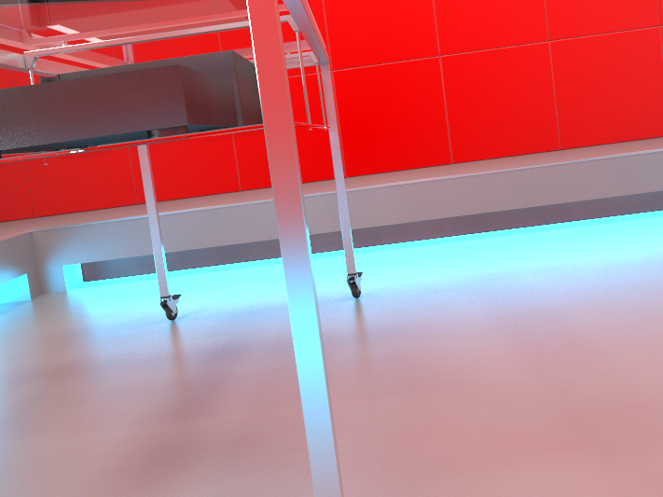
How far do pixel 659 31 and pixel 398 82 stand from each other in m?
1.20

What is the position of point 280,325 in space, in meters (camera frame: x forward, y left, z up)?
(2.10, 0.13, -0.19)

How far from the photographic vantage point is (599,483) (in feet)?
3.35

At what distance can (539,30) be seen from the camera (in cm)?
373

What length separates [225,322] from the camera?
2.23 metres

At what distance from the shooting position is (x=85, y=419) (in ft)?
5.06

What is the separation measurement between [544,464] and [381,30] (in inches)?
116

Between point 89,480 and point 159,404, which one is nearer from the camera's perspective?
point 89,480

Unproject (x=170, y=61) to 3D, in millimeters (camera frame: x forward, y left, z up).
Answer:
(1506, 297, 345)

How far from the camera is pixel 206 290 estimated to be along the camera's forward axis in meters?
2.77

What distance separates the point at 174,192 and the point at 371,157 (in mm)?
943

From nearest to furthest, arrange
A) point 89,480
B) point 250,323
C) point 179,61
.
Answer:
point 89,480 → point 179,61 → point 250,323

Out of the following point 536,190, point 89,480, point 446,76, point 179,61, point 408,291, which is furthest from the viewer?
point 446,76

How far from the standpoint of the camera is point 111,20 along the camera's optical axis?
1.29m

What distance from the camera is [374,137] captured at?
151 inches

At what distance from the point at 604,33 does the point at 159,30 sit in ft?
9.20

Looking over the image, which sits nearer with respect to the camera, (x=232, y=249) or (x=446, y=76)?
(x=232, y=249)

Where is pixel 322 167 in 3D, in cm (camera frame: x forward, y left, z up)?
(385, 4, 38)

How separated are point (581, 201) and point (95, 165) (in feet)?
7.23

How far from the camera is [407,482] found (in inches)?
43.1

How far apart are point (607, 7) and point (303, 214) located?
11.2 feet

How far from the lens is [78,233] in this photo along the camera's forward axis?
3.12m

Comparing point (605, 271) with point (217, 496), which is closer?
point (217, 496)
